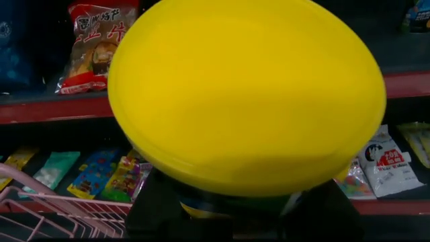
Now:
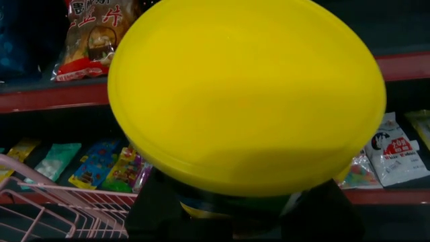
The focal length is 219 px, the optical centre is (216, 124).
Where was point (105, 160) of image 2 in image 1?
[104, 169]
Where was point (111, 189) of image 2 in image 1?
[110, 199]
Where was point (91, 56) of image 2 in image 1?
[95, 70]
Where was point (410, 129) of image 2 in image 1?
[402, 141]
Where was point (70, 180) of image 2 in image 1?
[68, 189]
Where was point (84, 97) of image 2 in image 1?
[87, 110]
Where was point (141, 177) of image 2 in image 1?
[140, 186]
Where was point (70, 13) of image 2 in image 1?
[76, 28]
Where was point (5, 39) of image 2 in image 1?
[12, 52]
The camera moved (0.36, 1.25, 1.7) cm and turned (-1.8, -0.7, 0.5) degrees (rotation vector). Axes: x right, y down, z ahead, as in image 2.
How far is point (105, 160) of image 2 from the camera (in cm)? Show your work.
Match in image 1: (104, 169)
Lens distortion: small
Without the rotation = (104, 169) rotated by (1.8, 0.7, -0.5) degrees = (108, 163)
Parallax in x = 108 - 105 = 3 px, too small to triangulate
Depth by eye: about 82.7 cm
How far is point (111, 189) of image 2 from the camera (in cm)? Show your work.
Match in image 1: (110, 199)
Lens distortion: small
Without the rotation = (110, 199) rotated by (1.8, 0.7, -0.5) degrees = (115, 192)
Parallax in x = 115 - 111 = 4 px, too small to triangulate
Depth by eye: about 72.9 cm
